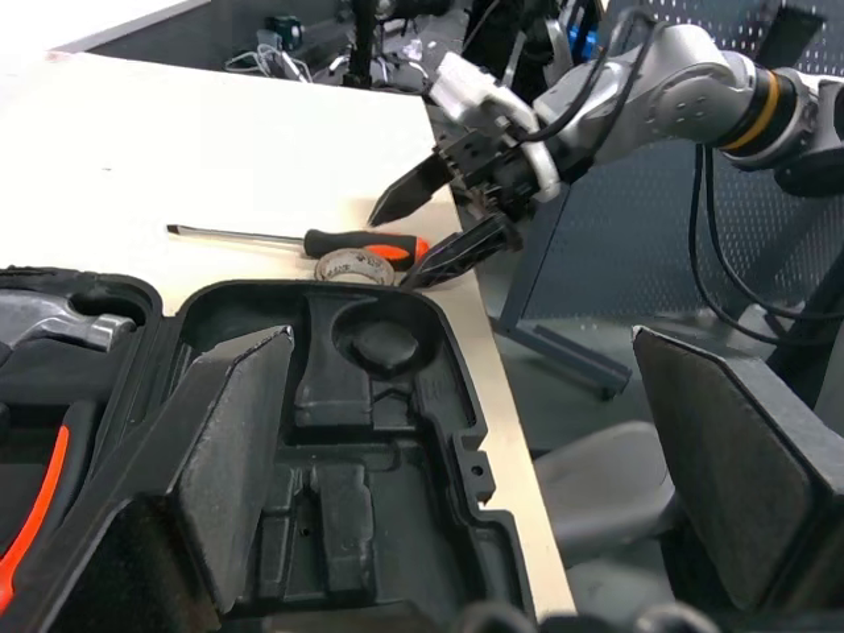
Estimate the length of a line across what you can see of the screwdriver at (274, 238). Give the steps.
Real size ≈ 17.9 cm
Endpoints: (168, 226), (423, 255)
Size in pixels = √((423 − 168)² + (255 − 226)²) = 257 px
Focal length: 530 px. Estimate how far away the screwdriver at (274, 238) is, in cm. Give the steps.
Distance from the camera = focal length × real size / size in pixels = 530 × 17.9 / 257 = 36.9 cm
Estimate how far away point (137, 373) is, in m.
0.229
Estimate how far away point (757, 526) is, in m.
0.066
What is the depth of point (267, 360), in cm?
8.8
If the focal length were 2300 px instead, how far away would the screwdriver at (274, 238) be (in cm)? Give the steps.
Distance from the camera = focal length × real size / size in pixels = 2300 × 17.9 / 257 = 160.2 cm
